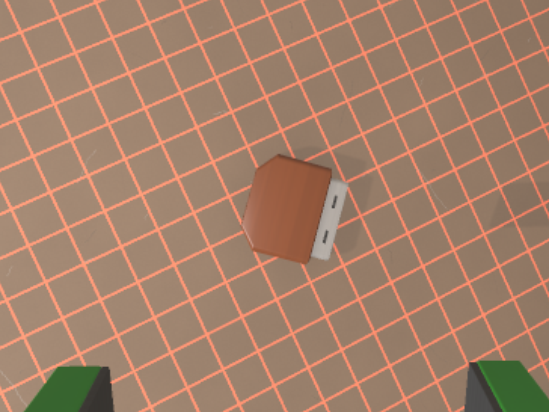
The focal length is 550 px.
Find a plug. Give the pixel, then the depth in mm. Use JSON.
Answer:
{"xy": [293, 210], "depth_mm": 200}

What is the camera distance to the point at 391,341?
0.218m

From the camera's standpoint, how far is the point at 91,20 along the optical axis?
20.0 centimetres

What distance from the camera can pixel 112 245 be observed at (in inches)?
8.08

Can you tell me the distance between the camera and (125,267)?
20.6 cm

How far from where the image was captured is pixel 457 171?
217 millimetres

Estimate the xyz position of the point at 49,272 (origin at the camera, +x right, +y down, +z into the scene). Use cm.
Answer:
(-8.1, 2.3, 20.3)

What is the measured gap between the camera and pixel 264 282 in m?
0.212

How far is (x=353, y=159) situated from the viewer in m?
0.213

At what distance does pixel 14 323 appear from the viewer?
0.203 meters
